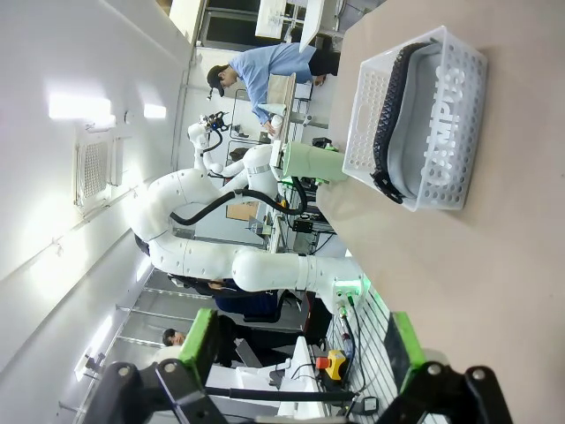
how far away is the basket located at (x=371, y=98) from the camera in this shot
=> 553 millimetres
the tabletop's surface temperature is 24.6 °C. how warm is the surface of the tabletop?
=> 24.6 °c
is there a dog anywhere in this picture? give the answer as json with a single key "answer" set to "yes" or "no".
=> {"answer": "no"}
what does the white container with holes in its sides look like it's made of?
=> it looks like it's made of plastic.
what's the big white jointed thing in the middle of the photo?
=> a robot arm
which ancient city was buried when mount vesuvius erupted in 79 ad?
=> pompeii was buried by the eruption, along with nearby towns like herculaneum.
